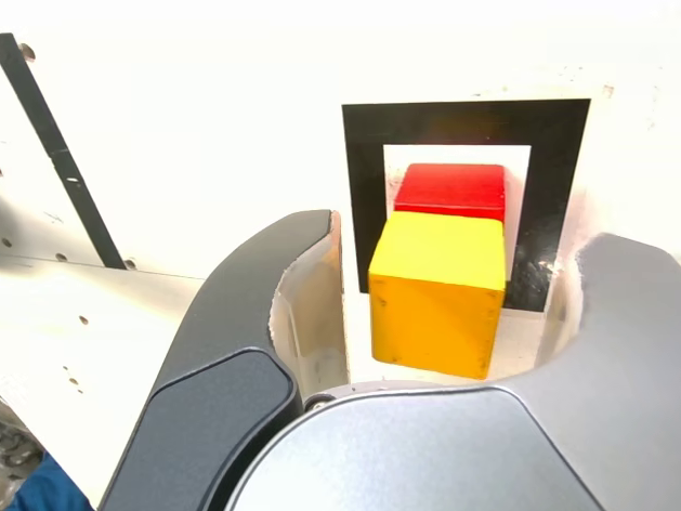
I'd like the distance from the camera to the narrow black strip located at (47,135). 245 mm
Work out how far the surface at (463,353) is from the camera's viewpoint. 136 mm
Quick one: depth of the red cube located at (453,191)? 164 mm
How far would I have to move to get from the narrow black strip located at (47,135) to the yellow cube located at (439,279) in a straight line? 248 mm
